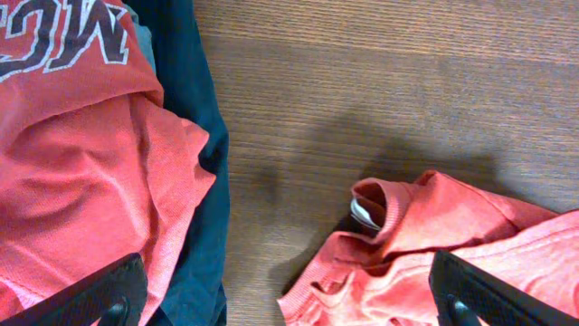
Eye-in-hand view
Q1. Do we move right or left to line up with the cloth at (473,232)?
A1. right

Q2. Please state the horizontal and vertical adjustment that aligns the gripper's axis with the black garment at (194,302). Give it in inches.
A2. left: 2.0, then down: 2.6

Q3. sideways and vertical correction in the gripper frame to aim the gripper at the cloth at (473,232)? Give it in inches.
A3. right: 4.6, then down: 1.9

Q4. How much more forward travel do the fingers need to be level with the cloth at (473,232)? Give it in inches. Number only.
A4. 3.0

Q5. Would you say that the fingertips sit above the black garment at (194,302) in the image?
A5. yes

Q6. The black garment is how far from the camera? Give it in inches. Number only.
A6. 6.3

